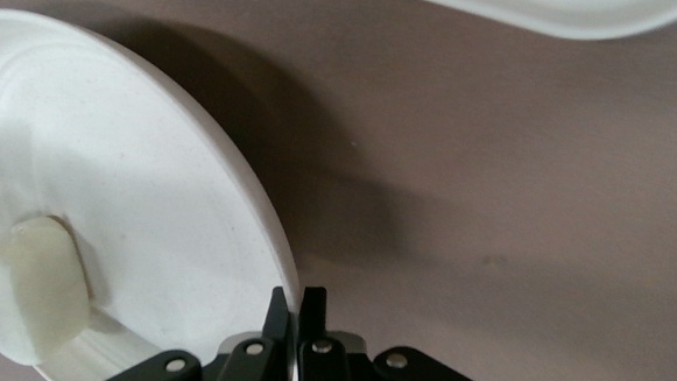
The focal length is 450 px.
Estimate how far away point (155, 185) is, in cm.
18.7
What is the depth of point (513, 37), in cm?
13.0
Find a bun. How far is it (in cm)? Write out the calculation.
Pixel: (26, 291)
Opposite edges: (0, 235), (59, 349)
Size in the image = sqrt((59 - 0)^2 + (349 - 235)^2) = 128 px
True size ≈ 6.2 cm
Distance from the camera = focal length * true size / size in the image = 450 * 6.2 / 128 = 21.8 cm
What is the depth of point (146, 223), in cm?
19.9
